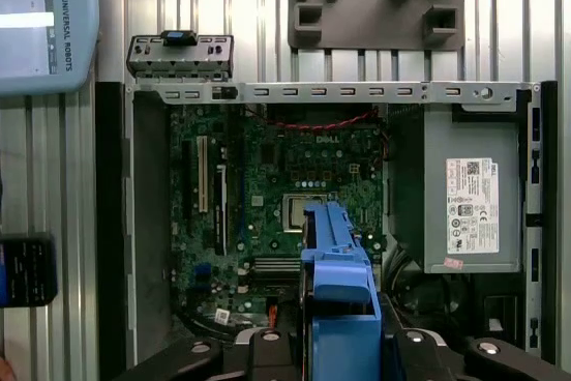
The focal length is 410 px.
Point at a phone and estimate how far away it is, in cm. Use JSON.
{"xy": [17, 265], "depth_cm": 47.1}
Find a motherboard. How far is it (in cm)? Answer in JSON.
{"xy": [246, 169], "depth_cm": 46.8}
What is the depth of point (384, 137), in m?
0.47
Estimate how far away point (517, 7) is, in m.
0.49
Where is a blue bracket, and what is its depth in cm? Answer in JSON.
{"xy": [346, 340], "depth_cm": 12.2}
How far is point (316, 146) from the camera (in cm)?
46.8
